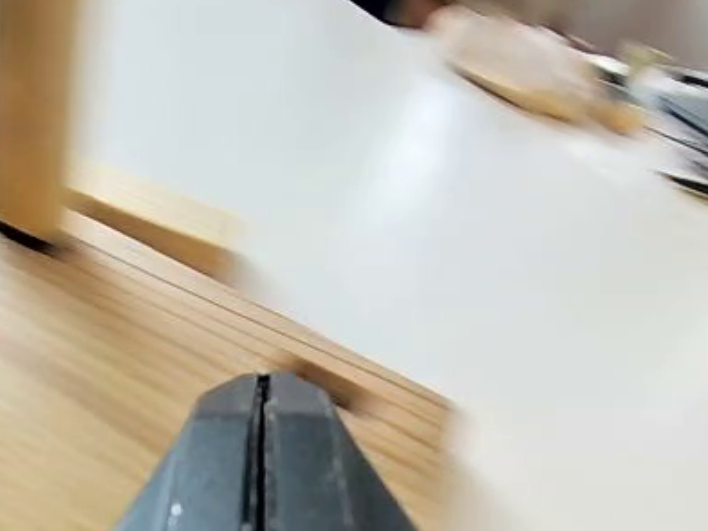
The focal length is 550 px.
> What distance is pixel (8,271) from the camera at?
About 6.9in.
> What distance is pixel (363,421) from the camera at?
About 6.8in.
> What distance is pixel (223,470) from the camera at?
About 2.5in.
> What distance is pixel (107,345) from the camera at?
About 6.4in.
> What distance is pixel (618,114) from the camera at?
About 25.6in.
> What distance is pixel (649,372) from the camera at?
About 11.8in.
